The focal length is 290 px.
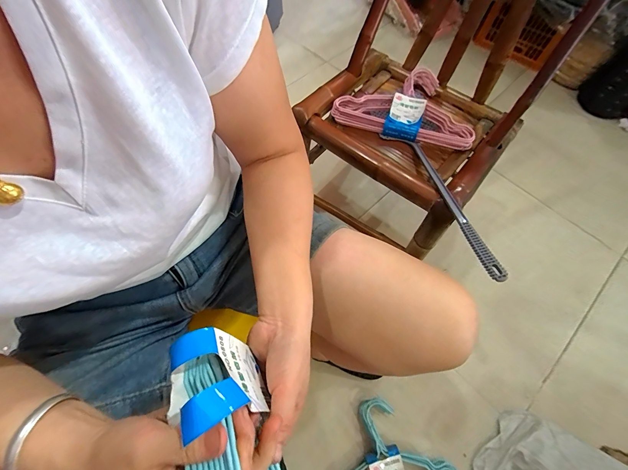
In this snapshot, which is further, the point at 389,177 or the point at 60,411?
the point at 389,177

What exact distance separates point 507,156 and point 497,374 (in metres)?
0.671

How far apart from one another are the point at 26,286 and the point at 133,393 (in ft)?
0.714

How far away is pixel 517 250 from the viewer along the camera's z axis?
89.0cm

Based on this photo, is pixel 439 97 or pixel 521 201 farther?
pixel 521 201

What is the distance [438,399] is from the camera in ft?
2.240

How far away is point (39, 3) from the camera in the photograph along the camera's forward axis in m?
0.134

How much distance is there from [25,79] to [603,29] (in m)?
1.578

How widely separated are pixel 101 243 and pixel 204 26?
165 millimetres

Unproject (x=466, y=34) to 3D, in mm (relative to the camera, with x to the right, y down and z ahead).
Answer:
(310, -408, 594)

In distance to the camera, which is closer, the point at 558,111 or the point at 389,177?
the point at 389,177

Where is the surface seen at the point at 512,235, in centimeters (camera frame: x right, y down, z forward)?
(61.9, 0.2, 91.2)

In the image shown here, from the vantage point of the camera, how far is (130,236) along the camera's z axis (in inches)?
8.59

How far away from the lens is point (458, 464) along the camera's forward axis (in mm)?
618

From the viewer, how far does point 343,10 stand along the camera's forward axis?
4.446 ft

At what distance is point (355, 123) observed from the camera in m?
0.627

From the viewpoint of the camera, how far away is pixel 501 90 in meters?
1.161

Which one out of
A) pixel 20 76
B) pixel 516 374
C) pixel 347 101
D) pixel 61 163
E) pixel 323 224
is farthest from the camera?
pixel 516 374

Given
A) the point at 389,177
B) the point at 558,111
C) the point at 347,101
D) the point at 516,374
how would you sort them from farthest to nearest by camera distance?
the point at 558,111
the point at 516,374
the point at 347,101
the point at 389,177

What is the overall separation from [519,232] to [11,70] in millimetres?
1107

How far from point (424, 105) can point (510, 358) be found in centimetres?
62.3

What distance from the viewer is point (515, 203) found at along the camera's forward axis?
941 mm

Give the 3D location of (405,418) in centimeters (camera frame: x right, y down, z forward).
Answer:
(20.6, 41.6, 66.1)
